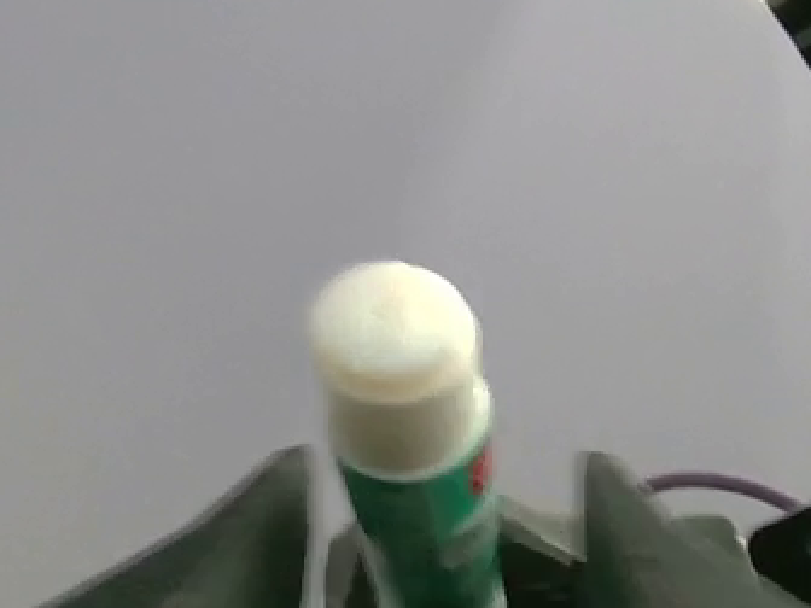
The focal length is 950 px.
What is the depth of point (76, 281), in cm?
75.7
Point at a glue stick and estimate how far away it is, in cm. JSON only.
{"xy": [394, 329], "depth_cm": 10.0}
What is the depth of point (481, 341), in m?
0.785
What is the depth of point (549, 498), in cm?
79.1
